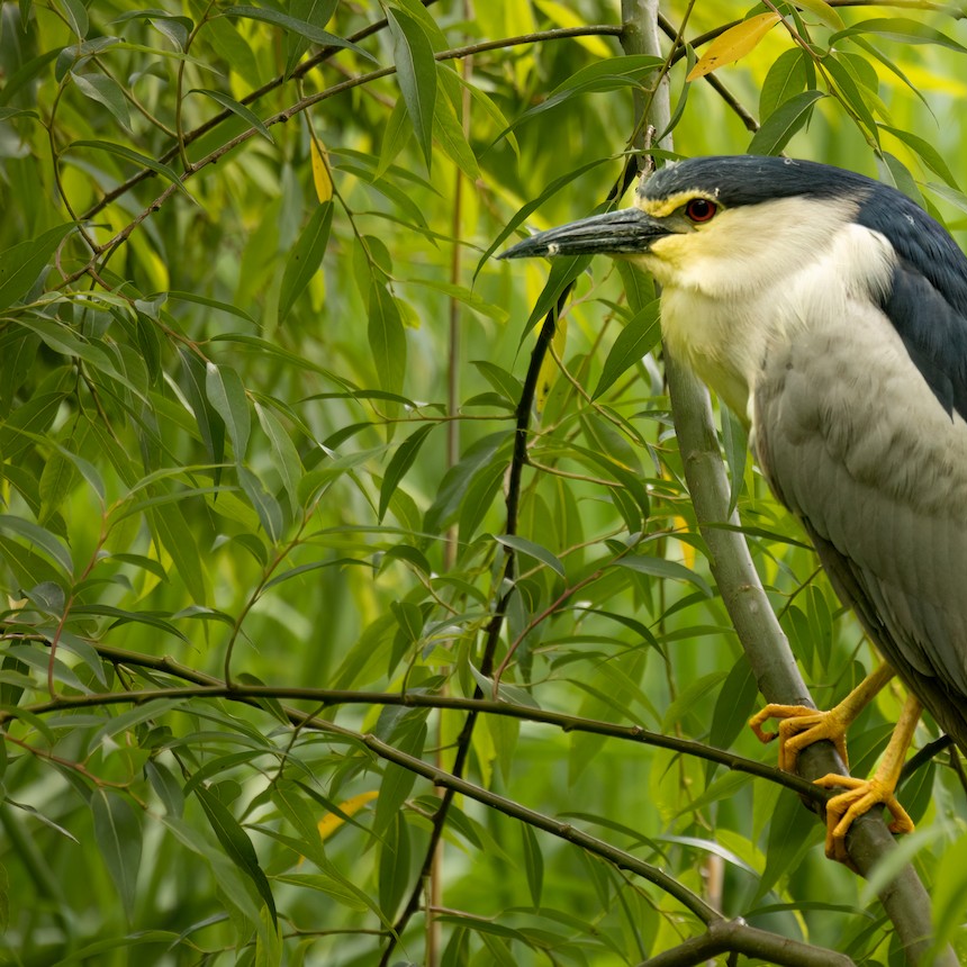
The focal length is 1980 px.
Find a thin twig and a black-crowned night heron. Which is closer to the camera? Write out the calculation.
Thin twig: at (425, 701), depth ≈ 79.9 cm
Black-crowned night heron: at (876, 443), depth ≈ 99.3 cm
Depths: 79.9 < 99.3
Answer: thin twig
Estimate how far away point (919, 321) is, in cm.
99.0
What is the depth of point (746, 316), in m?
1.00
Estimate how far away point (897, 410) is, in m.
0.99
